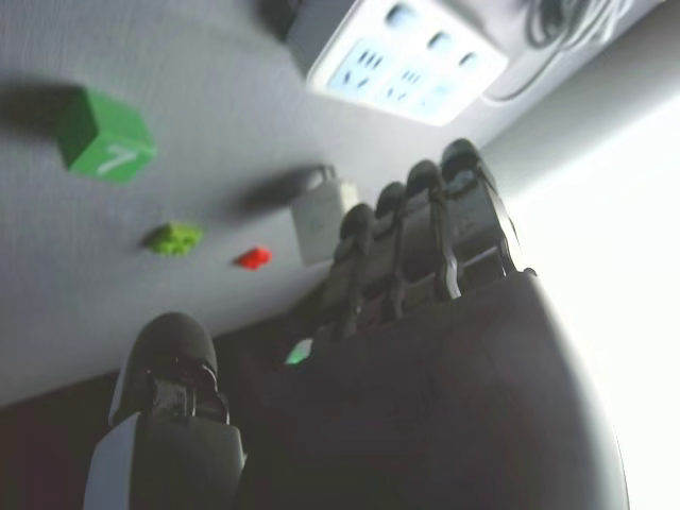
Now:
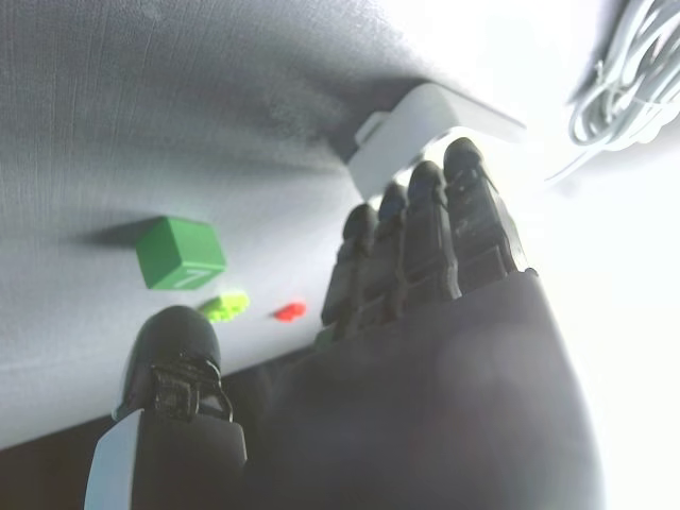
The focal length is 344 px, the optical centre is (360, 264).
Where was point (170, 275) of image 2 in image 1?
[88, 149]
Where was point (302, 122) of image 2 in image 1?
out of view
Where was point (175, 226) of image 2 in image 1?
[94, 98]
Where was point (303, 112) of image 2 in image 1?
out of view
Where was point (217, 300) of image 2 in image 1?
[166, 228]
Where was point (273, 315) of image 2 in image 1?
[237, 261]
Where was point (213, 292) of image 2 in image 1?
[160, 219]
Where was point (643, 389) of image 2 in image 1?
[611, 326]
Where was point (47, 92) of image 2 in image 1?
out of view
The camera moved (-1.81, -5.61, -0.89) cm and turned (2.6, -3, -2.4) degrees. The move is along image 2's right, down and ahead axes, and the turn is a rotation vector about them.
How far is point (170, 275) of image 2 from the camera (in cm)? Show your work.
In image 1: (88, 149)
Lens distortion: small
Without the rotation = (88, 149) rotated by (-2.6, 3, 2.4) degrees = (124, 160)
Disparity in y = 160 − 275 = -115 px
Pixels from centre = 160 − 264 = -104 px
Depth = (focal length × move down − pixels from centre × move ahead) ÷ disparity = (344 × (-5.61) − (-104) × (-0.89)) ÷ (-115) = (-1929.84 − 92.56) ÷ (-115) = -2022.4 ÷ (-115) = 17.6 cm
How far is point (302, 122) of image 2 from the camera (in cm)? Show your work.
In image 1: out of view, so can't triangulate
Depth by eye ≈ 16.0 cm
